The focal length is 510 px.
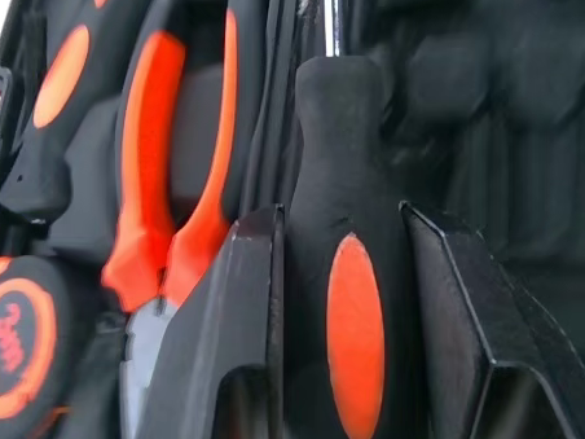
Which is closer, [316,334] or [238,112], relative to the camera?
[316,334]

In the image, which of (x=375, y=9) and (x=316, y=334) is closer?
(x=316, y=334)

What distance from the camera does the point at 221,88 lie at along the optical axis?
0.151 metres

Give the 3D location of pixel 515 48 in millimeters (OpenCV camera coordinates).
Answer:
(50, -38, 110)

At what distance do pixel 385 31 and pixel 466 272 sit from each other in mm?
77

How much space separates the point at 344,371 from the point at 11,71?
18.5 centimetres

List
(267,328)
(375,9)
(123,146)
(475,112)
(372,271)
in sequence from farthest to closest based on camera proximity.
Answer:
(123,146) > (375,9) > (475,112) > (372,271) > (267,328)

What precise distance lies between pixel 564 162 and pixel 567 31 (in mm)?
29

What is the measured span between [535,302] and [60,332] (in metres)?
0.133

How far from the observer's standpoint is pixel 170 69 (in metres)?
0.160

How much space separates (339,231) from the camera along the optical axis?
8.9 centimetres

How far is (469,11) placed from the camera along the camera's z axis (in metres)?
0.119

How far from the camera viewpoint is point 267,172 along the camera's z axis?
12.4 centimetres

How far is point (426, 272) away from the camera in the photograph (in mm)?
89

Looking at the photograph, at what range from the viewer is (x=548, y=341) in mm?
66

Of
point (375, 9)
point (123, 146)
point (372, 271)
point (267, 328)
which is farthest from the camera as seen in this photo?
point (123, 146)

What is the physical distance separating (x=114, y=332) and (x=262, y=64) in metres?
0.088

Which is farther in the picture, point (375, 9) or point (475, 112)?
point (375, 9)

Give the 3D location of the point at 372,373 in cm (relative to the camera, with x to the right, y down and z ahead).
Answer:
(1.2, 2.3, 7.6)

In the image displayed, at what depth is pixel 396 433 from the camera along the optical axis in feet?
0.246

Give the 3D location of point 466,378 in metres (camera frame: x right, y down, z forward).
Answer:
(0.022, 0.020, 0.065)

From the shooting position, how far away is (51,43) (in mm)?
195

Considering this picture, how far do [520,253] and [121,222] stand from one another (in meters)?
0.108
